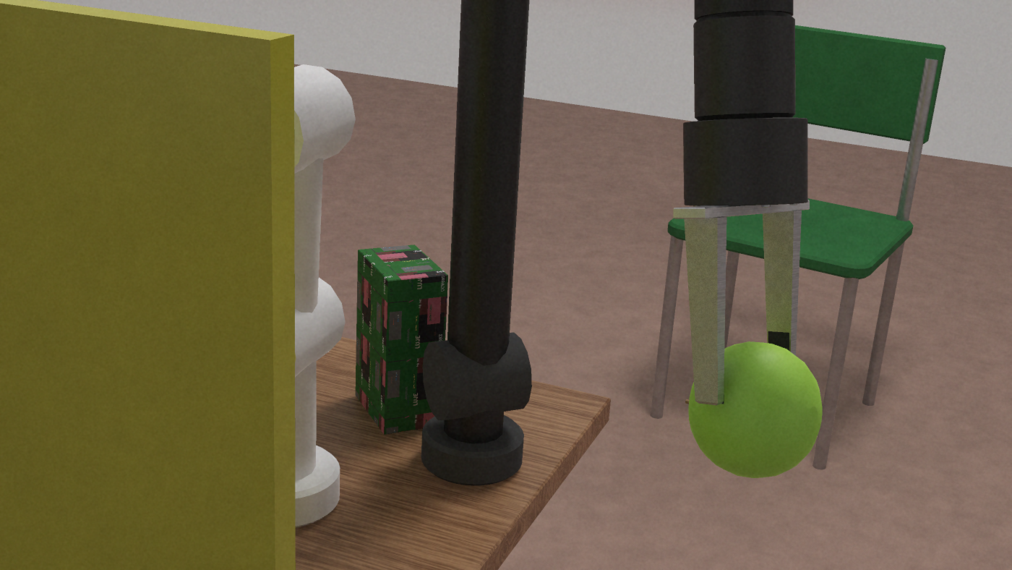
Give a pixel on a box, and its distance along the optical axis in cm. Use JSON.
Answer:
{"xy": [397, 333], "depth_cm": 115.6}

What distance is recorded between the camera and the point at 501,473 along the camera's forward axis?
111.0 centimetres

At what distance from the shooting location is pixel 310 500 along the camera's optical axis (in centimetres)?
101.9

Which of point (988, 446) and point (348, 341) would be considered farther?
point (988, 446)

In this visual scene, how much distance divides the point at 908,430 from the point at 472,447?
1899mm

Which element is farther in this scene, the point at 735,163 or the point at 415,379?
the point at 415,379

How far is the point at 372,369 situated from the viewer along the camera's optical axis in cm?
120.2

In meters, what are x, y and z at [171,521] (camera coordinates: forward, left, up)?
(0.650, 0.181, -0.128)

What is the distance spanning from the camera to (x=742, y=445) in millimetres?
681

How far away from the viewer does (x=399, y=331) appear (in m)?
1.156

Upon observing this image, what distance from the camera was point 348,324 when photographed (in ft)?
10.228

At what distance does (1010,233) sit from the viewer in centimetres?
424.2

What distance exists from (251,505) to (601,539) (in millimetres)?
1680

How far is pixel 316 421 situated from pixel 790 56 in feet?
2.256

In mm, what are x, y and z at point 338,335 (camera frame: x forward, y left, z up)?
(1030, 144, -43)

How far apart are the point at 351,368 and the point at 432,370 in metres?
0.244

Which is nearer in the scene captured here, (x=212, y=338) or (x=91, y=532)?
(x=212, y=338)

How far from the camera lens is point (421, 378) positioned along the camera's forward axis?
46.64 inches
